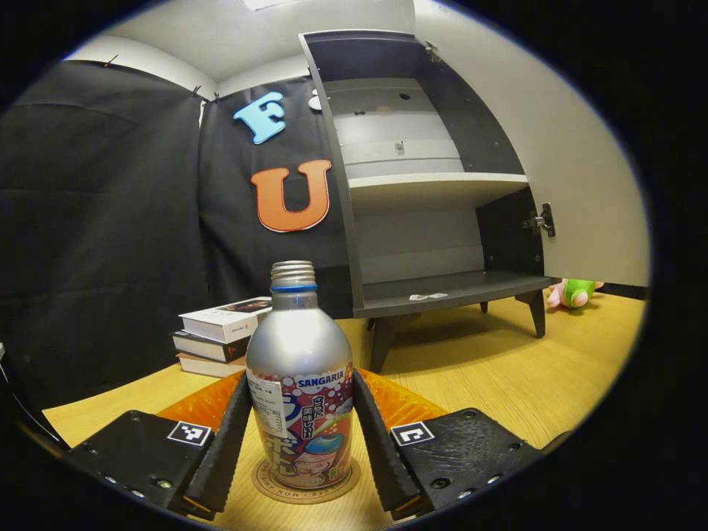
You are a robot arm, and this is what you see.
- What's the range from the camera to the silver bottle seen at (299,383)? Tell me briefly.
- It's 9.4 cm away.
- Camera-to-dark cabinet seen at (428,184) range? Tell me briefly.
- The depth is 32.7 cm.
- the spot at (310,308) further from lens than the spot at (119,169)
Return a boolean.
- false
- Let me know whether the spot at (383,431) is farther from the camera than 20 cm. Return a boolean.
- false
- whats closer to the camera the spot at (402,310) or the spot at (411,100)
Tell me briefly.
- The spot at (402,310) is in front.
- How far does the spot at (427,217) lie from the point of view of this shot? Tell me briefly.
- Roughly 56.1 cm.
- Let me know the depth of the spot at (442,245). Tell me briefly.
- Close to 56.8 cm.
